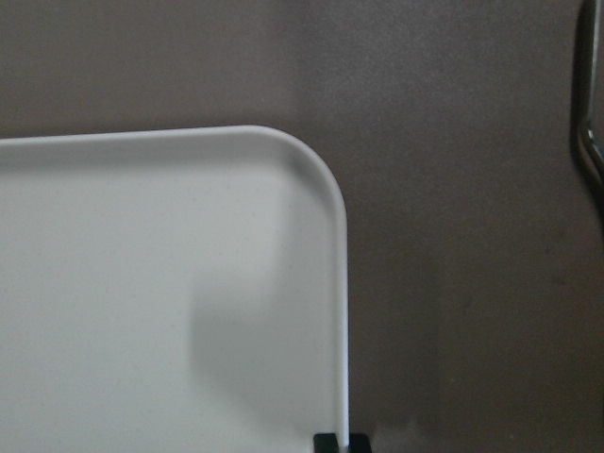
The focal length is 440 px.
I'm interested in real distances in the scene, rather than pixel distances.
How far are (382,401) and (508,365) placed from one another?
4.5 centimetres

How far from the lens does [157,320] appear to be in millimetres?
169

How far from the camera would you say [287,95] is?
0.165 m

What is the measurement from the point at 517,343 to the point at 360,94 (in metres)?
0.104

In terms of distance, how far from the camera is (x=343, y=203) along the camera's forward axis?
0.526ft

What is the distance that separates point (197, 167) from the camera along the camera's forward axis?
0.168m

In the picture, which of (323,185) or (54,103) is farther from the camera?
(54,103)

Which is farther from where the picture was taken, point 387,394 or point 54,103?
point 54,103

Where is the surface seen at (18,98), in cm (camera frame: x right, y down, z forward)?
(-12.2, -5.4, 18.6)

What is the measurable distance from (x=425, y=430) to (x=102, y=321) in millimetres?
129

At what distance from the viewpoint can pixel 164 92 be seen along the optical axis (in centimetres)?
17.2

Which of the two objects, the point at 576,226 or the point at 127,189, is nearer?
the point at 576,226

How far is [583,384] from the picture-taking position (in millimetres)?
147

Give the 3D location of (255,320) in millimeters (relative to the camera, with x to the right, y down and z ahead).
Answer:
(-18, 36, 165)

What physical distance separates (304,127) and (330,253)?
0.157 ft

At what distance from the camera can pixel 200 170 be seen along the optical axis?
6.61 inches

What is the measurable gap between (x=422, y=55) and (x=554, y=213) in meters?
0.072

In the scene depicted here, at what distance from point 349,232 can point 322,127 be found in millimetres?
40

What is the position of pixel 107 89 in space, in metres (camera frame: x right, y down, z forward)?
(-0.080, -0.055, 0.178)

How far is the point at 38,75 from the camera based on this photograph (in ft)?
0.605

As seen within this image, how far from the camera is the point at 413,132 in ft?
0.516
